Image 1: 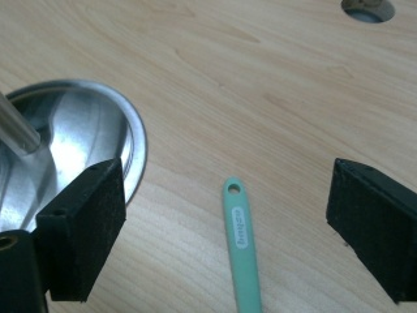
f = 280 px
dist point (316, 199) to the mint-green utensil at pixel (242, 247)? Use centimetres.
~5.8cm

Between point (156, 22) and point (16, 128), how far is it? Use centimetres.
~17.2cm

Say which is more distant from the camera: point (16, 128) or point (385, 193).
point (16, 128)

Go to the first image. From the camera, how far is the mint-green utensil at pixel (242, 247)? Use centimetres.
~15.8cm

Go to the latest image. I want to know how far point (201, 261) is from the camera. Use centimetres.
~16.0cm

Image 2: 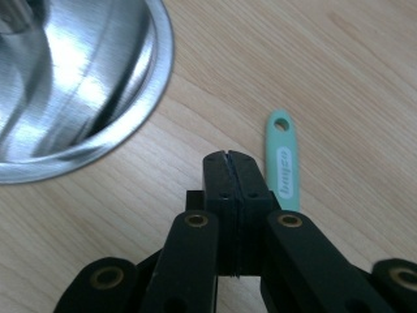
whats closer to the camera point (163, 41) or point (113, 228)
point (113, 228)

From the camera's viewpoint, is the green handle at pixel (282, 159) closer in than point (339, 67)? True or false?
true

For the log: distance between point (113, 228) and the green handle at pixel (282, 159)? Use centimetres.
~8.2cm

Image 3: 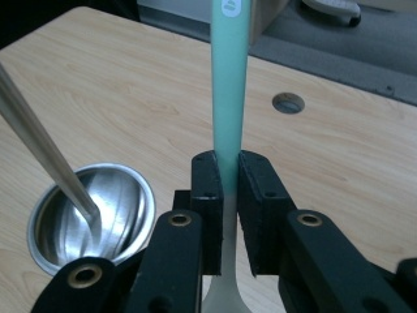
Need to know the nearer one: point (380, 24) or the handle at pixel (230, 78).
the handle at pixel (230, 78)

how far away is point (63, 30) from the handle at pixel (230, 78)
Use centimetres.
~64.7cm

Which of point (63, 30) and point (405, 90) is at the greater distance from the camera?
point (405, 90)

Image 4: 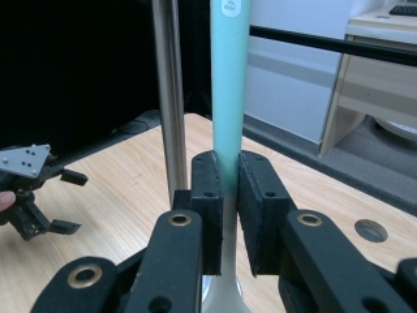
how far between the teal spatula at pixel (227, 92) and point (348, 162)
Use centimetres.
~174.8cm

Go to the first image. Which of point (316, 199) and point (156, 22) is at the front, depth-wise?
point (316, 199)

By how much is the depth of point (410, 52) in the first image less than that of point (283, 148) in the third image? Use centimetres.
14.1cm

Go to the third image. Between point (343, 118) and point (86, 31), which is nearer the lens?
point (343, 118)

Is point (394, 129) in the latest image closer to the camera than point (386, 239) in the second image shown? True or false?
false

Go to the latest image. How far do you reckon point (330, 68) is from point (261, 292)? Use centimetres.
~133.0cm

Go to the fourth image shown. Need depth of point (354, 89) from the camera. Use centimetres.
~139.9cm

